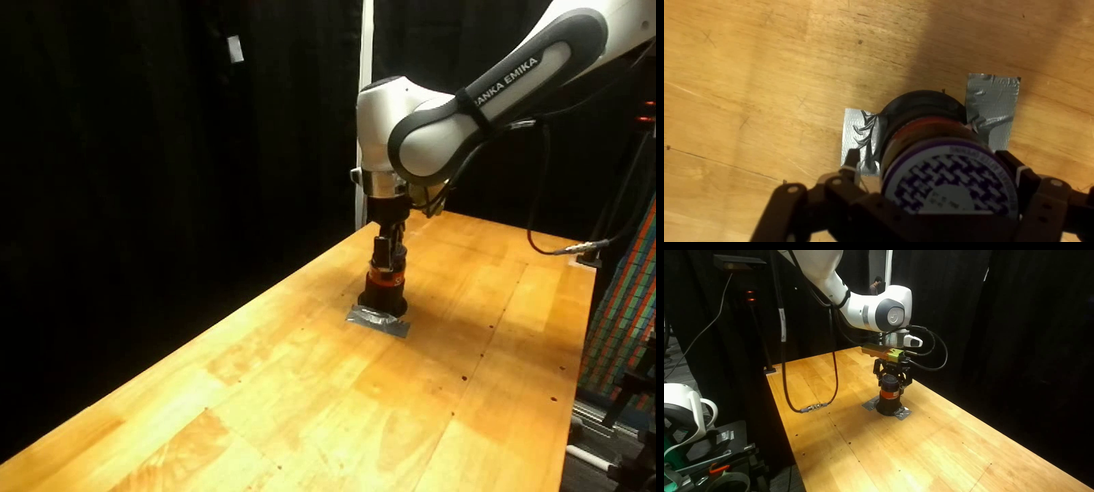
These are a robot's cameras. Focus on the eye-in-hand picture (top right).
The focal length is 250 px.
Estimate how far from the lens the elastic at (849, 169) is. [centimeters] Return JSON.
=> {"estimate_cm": 12.8}
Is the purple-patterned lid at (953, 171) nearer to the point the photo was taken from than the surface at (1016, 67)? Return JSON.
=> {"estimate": true}
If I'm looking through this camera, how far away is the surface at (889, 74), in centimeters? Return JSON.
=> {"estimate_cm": 24.2}
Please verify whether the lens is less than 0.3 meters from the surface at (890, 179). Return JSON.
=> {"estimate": true}
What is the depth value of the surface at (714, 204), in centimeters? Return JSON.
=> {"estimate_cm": 28.6}
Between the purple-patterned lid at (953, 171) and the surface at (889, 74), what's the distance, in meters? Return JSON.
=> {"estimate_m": 0.143}
